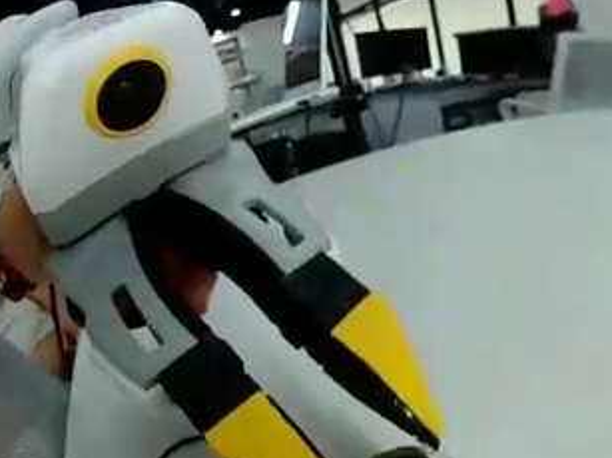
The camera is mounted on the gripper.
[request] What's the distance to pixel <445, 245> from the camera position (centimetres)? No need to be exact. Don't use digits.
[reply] thirty centimetres
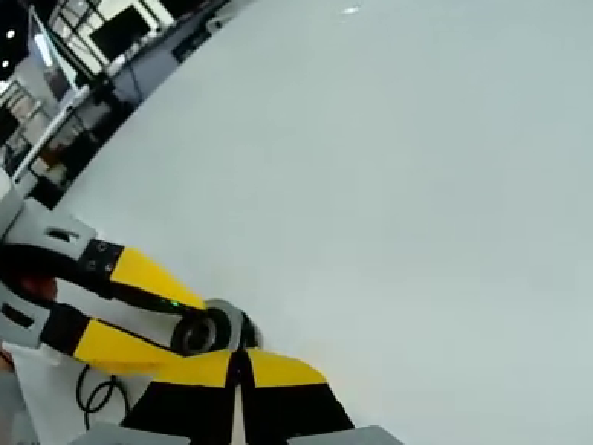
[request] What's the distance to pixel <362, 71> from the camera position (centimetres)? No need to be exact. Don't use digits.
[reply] twenty-six centimetres
